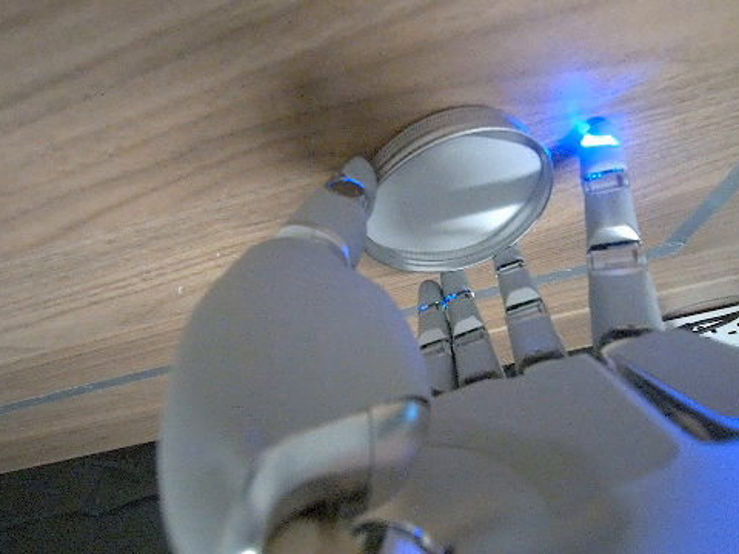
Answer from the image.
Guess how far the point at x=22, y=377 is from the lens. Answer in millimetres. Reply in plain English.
Looking through the camera, the point at x=22, y=377 is about 268 mm away.
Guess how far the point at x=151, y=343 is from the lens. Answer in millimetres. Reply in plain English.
Looking through the camera, the point at x=151, y=343 is about 238 mm away.
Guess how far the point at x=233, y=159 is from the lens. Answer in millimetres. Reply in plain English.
Looking through the camera, the point at x=233, y=159 is about 123 mm away.
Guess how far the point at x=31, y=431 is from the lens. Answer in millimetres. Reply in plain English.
Looking through the camera, the point at x=31, y=431 is about 401 mm away.
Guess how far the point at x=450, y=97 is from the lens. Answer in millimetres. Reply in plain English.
Looking through the camera, the point at x=450, y=97 is about 111 mm away.
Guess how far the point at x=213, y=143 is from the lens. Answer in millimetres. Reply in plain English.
Looking through the camera, the point at x=213, y=143 is about 118 mm away.
